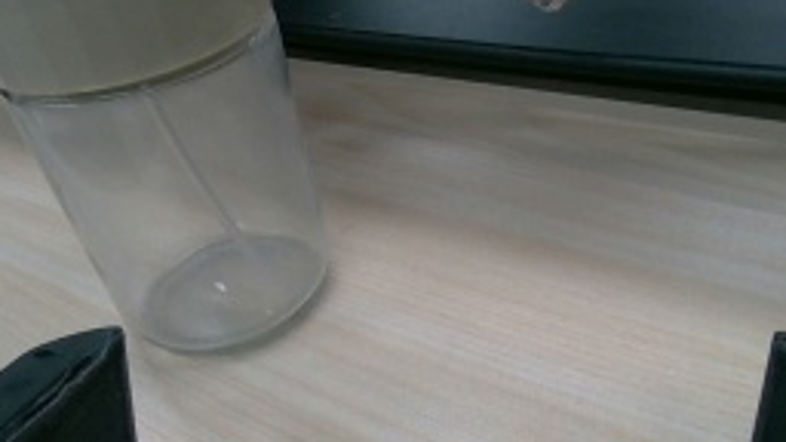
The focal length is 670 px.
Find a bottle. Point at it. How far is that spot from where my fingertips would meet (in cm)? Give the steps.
Where the fingertips would meet: pixel (429, 345), depth ≈ 11.2 cm
Bottle: pixel (121, 23), depth ≈ 12.2 cm
Forward = object depth - fingertip depth = 12.2 - 11.2 = 1.0 cm
Right of the fingertips ≈ -5.6 cm
Down from the fingertips ≈ -5.9 cm
Distance = √(forward² + right² + down²) = √(1.0² + (-5.6)² + (-5.9)²) = 8.2 cm
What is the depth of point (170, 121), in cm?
13.7
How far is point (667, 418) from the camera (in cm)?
15.1
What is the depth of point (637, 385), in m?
0.160
